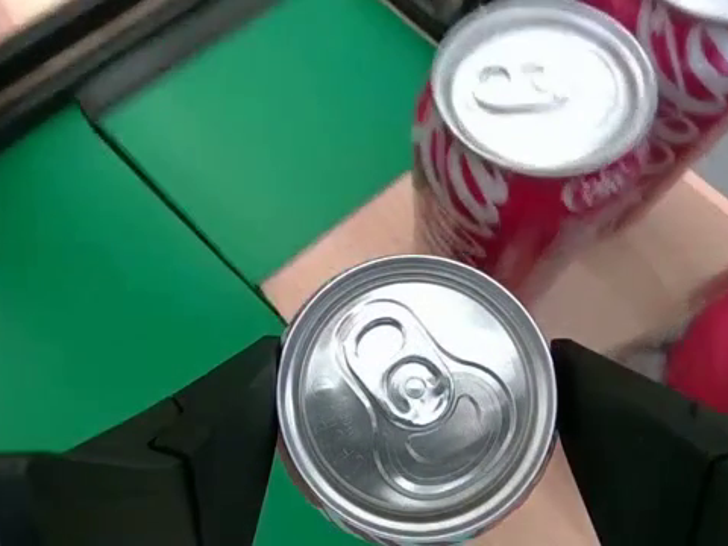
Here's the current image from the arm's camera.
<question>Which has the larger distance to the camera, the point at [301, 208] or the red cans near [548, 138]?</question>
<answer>It would be the point at [301, 208].</answer>
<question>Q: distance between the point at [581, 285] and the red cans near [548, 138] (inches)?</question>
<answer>About 5.2 in.</answer>
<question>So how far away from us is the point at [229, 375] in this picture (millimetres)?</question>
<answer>Close to 84 mm.</answer>
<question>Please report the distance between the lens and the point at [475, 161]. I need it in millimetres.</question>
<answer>I'd say 125 mm.</answer>
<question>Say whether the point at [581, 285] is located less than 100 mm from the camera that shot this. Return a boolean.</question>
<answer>false</answer>
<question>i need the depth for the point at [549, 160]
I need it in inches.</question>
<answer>Roughly 4.8 in from the viewpoint.</answer>
